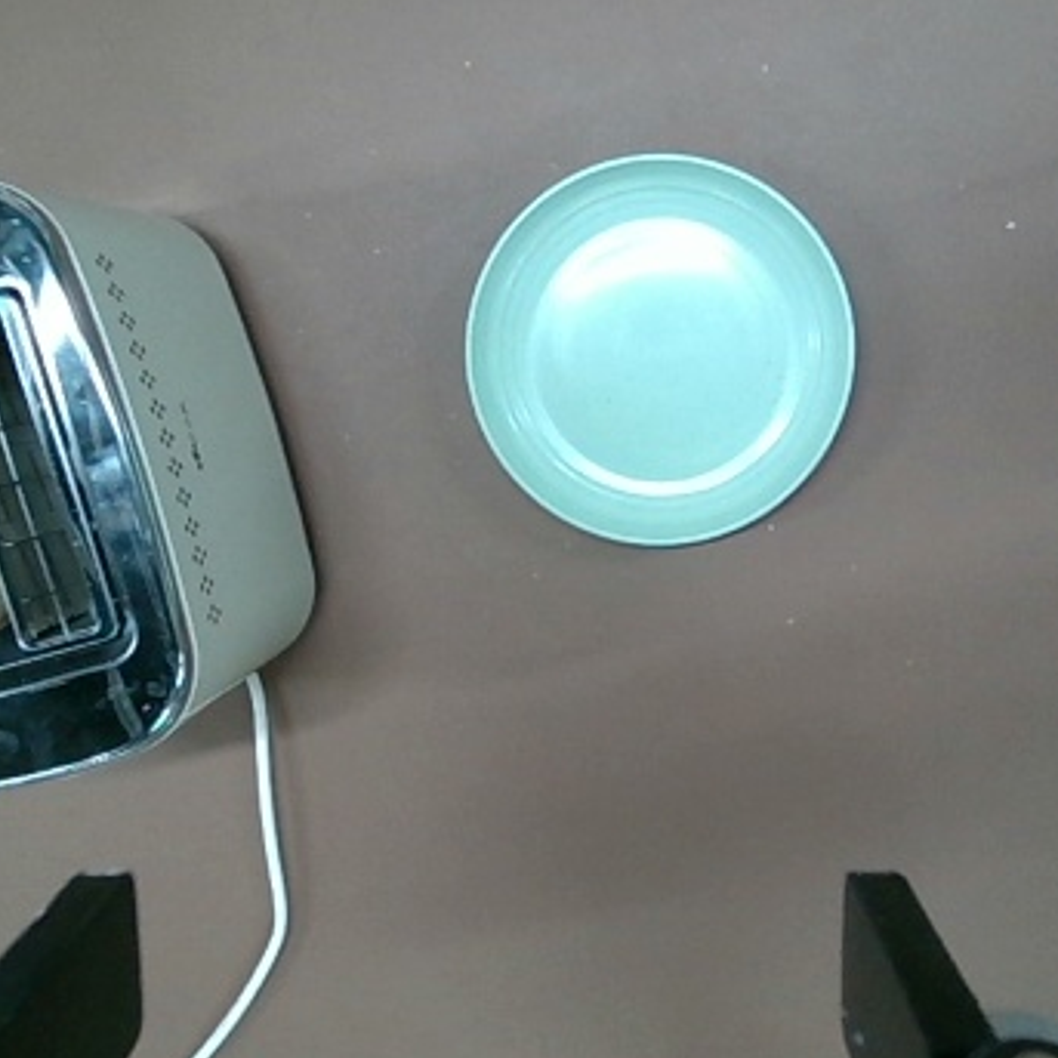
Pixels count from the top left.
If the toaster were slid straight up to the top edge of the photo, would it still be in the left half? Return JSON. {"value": "yes"}
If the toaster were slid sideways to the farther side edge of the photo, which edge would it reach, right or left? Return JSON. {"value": "right"}
